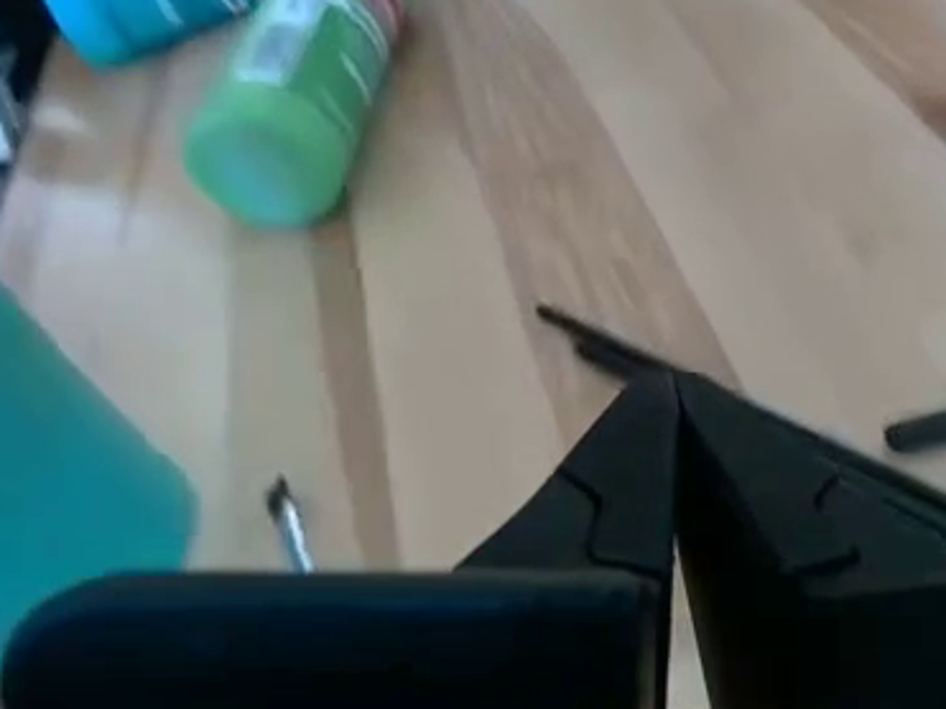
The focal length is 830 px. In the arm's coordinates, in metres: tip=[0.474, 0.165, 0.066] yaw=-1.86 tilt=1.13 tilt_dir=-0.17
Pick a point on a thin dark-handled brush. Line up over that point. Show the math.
Thin dark-handled brush: pixel (592, 340)
Spot straight below the gripper: (740, 625)
Offset right in the picture ≈ -0.030 m
Offset up in the picture ≈ 0.074 m
Picture right, in the arm's axes = (cos(yaw), sin(yaw)) = (cos(-1.86), sin(-1.86)) = (-0.285, -0.958)
Picture up, in the arm's axes = (-sin(yaw), cos(yaw)) = (0.958, -0.285)
Move = offset right × picture right + offset up × picture up = -0.030 × (-0.285, -0.958) + 0.074 × (0.958, -0.285) = (0.079, 0.008) m
Goal = tip + move = (0.474, 0.165) + (0.079, 0.008) = (0.553, 0.173) m
Distance to move = √(0.079² + 0.008²) = 0.079 m
Lined up to begin with (within 0.02 m)? 0.079 ≥ 0.02, so no
